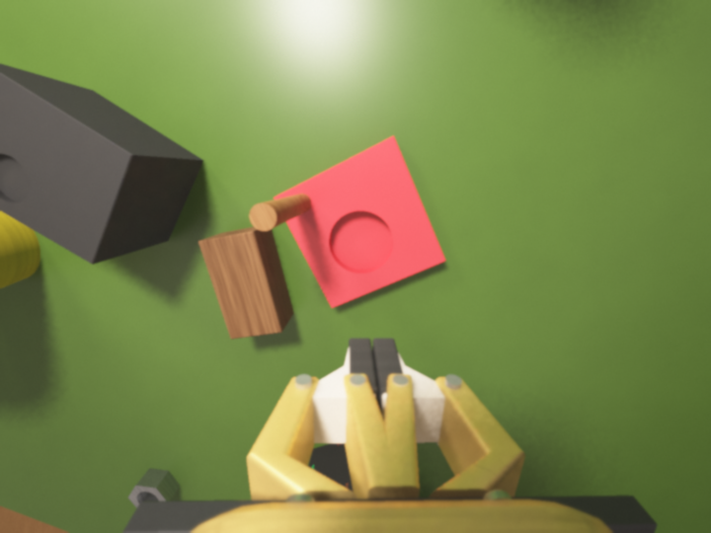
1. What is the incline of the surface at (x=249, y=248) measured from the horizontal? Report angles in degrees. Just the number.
0
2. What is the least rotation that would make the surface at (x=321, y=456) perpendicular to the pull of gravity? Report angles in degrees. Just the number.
90
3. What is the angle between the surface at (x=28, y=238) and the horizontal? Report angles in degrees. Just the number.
83
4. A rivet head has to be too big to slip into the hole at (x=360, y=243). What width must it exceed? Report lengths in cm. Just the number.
4.1
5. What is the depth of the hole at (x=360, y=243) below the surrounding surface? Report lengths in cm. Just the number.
0.9
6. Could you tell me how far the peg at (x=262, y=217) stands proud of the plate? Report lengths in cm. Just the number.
6.7
